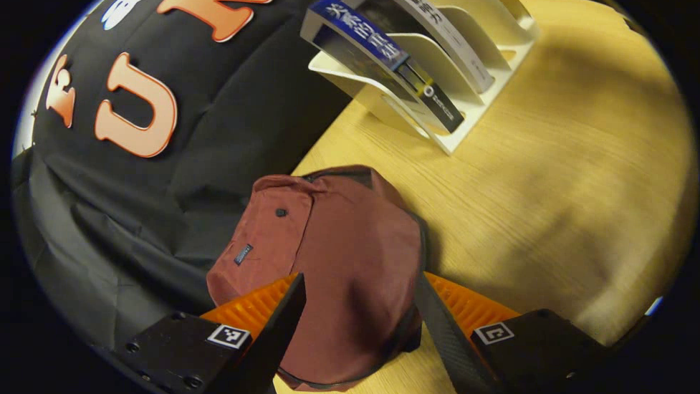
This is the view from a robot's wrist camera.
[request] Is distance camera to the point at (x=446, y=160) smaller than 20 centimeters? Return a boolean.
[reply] False
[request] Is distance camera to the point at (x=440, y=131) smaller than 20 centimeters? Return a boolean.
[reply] False
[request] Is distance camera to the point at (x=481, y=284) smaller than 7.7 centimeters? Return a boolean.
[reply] False
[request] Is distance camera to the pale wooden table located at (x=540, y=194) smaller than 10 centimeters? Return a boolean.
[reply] False
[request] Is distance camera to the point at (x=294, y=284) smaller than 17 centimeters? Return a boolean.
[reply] True
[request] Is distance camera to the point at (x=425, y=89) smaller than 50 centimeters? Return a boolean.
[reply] True
